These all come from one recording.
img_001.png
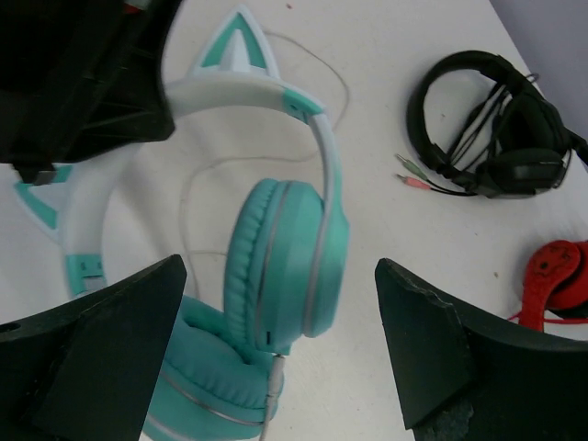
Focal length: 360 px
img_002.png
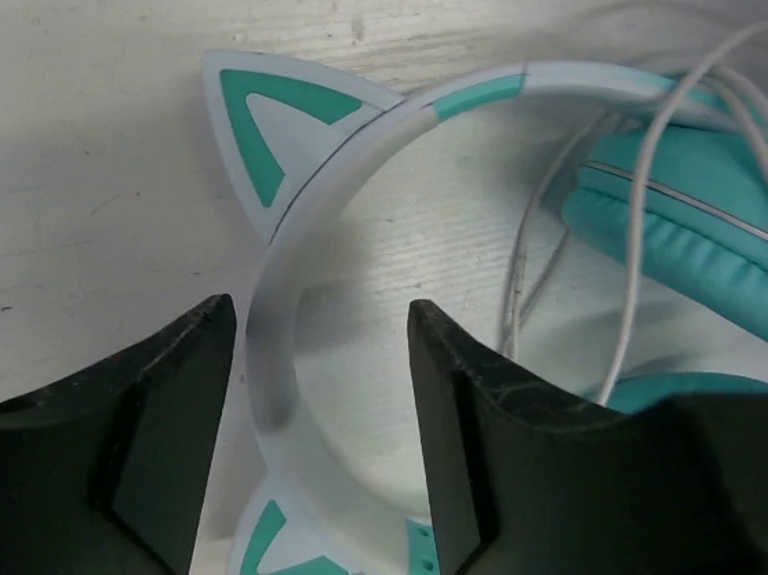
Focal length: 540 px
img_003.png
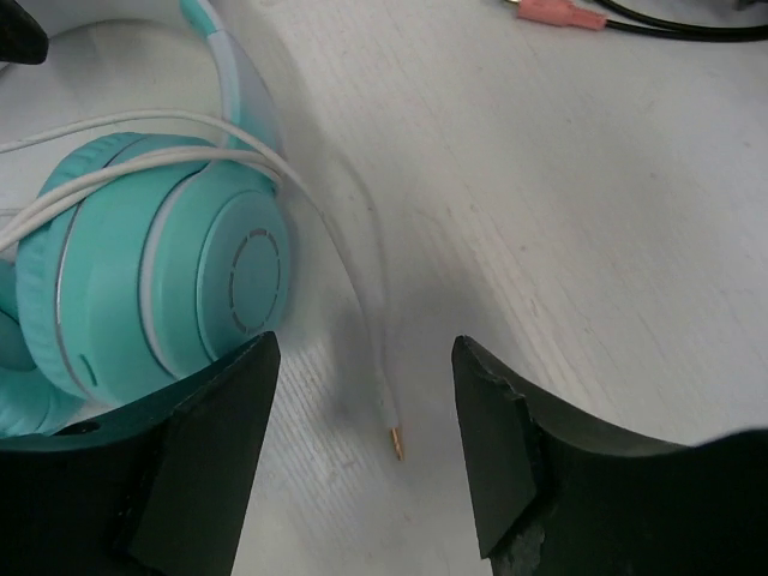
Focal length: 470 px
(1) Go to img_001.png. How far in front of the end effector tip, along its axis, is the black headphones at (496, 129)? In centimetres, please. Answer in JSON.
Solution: {"estimate_cm": 28.8}
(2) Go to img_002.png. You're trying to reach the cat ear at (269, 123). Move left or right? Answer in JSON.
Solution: {"estimate": "left"}
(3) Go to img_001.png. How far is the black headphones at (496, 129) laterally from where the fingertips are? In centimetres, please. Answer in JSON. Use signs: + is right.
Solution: {"right_cm": 25.2}
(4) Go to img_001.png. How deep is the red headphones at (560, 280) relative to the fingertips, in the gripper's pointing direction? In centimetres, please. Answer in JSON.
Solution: {"estimate_cm": 11.8}
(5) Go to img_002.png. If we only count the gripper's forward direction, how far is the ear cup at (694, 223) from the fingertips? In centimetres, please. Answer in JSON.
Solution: {"estimate_cm": 1.3}
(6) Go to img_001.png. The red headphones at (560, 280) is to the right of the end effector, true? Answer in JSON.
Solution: {"estimate": true}
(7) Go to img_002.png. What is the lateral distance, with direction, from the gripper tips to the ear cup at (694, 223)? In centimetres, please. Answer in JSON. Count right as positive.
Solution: {"right_cm": 9.9}
